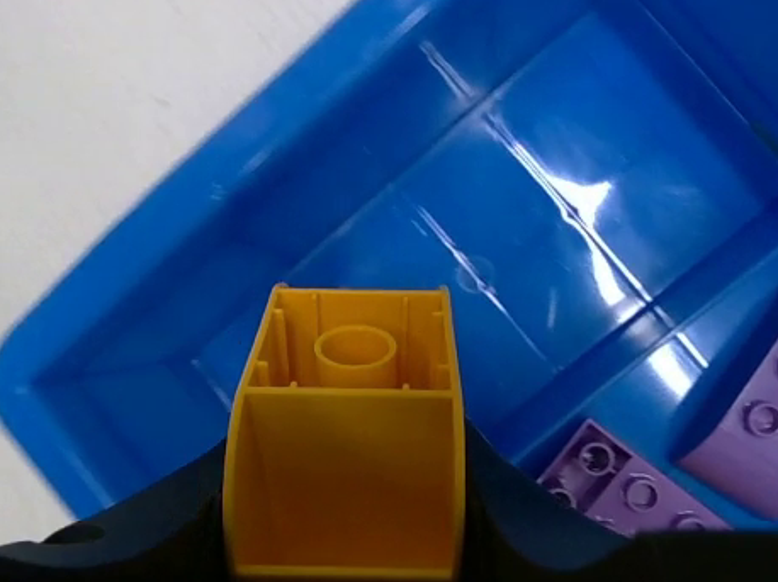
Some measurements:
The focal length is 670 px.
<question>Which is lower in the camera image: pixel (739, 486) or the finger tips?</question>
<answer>pixel (739, 486)</answer>
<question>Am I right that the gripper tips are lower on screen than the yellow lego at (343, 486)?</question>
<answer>nope</answer>
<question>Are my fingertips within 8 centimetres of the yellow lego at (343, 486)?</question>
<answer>yep</answer>
